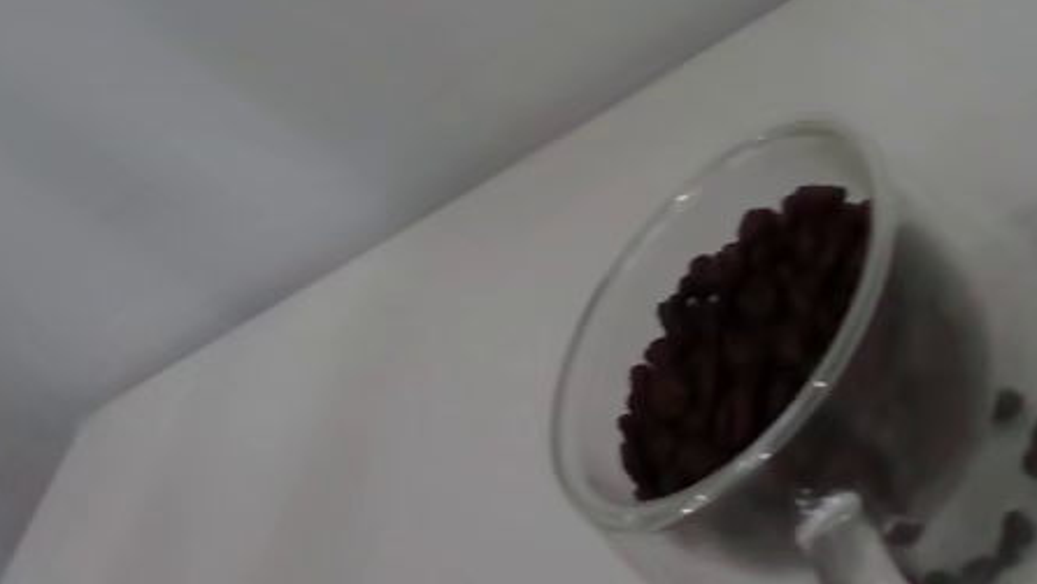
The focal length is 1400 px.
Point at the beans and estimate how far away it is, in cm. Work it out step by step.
Pixel: (742, 329)
Edge pixels: (631, 481), (844, 192)
Apparent size = √((844 - 631)² + (481 - 192)²) = 359 px
Actual size ≈ 7.1 cm
Distance = focal length · actual size / apparent size = 1400 · 7.1 / 359 = 27.7 cm
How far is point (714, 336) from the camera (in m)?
0.287
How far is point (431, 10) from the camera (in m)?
0.559
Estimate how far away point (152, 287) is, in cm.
75.5
